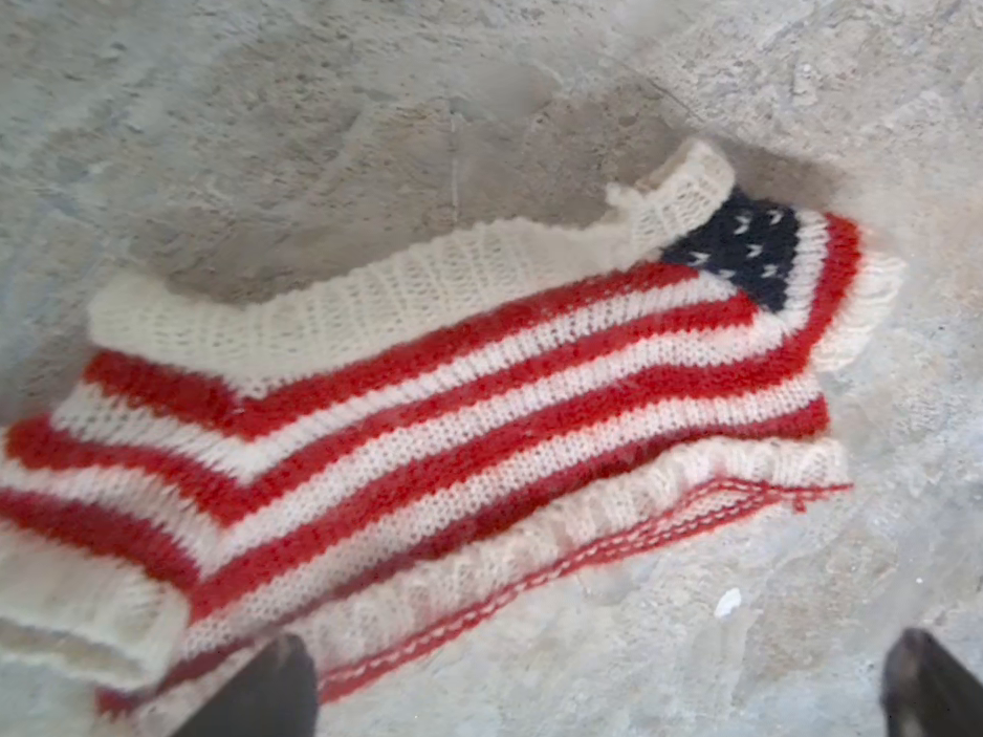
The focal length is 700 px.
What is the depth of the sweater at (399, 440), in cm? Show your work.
Physical size ≈ 8.3 cm
Opposite edges: (359, 267), (447, 644)
Size in pixels = √((447 - 359)² + (644 - 267)²) = 387 px
Depth = focal length · physical size / size in pixels = 700 · 8.3 / 387 = 15.0 cm
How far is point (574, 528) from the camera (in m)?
0.168
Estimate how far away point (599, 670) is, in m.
0.192
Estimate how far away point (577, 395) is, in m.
0.164
